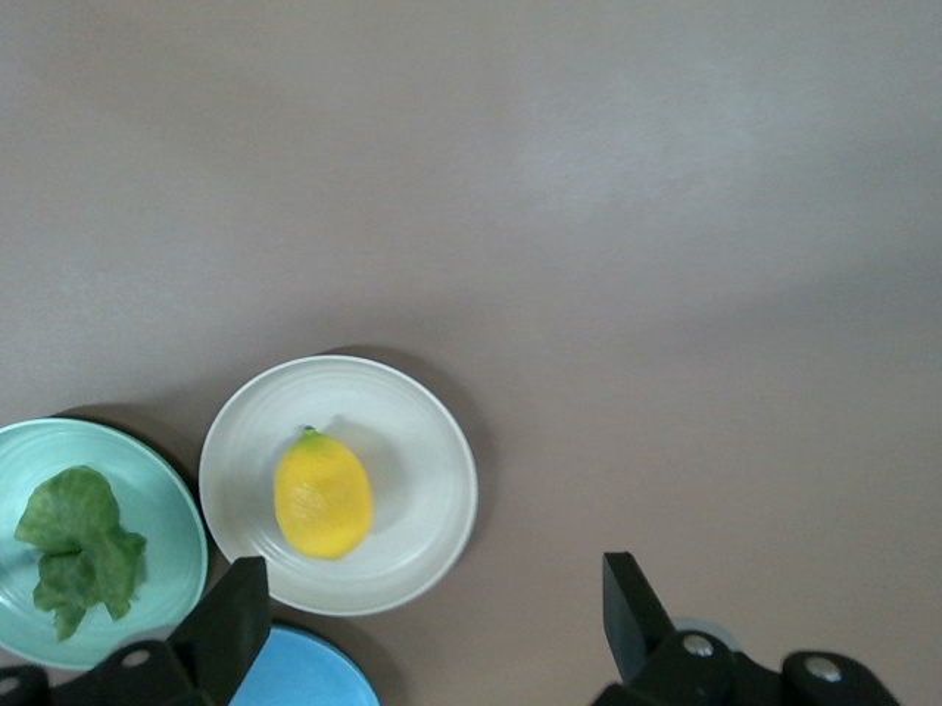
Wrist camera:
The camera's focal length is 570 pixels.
### Camera view: the lettuce left or right of the gripper?
Left

### Camera view: the lemon left or right of the gripper?
Left

### How much approach distance remains between the fingertips and the lemon?
20.6 cm

### To point my fingers straight at the lettuce, up or down in my image?
Down

### Along the approach axis only, how far from the fingertips to the lettuce?
22.6 cm

